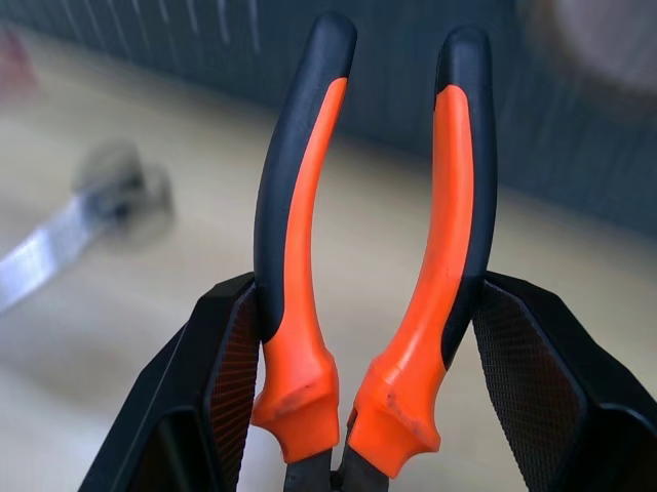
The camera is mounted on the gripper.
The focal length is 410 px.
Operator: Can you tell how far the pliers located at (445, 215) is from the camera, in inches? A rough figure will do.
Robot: 4
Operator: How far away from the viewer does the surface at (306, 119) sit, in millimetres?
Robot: 90
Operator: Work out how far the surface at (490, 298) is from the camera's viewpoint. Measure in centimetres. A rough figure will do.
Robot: 9
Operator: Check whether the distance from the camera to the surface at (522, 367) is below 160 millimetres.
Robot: Yes.
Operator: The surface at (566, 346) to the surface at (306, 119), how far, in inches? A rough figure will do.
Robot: 3
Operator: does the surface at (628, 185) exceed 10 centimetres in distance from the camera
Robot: Yes.
